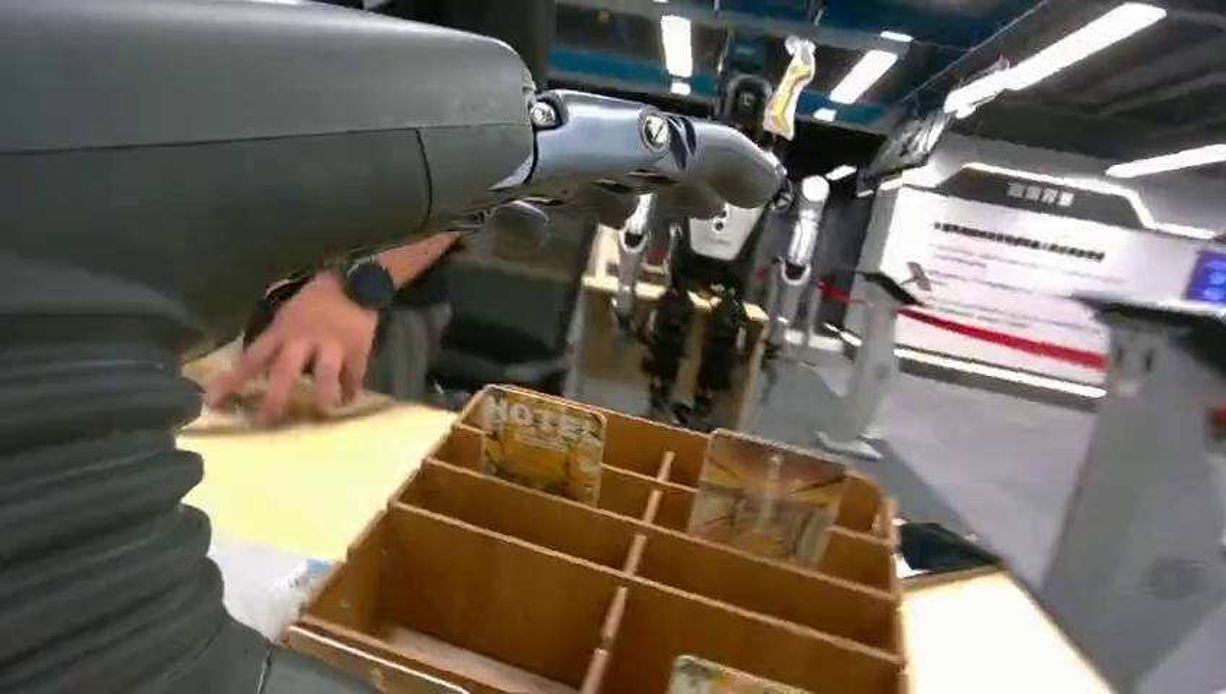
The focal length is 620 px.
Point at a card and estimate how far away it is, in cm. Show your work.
Location: (542, 441)
Edge pixels: (483, 428), (602, 458)
Size in the image = sqrt((602 - 483)^2 + (458 - 428)^2) = 123 px
Real size: about 5.6 cm
Depth = focal length * real size / size in the image = 620 * 5.6 / 123 = 28.2 cm
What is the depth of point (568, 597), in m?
0.25
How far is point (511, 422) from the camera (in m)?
0.28
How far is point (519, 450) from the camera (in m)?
0.28
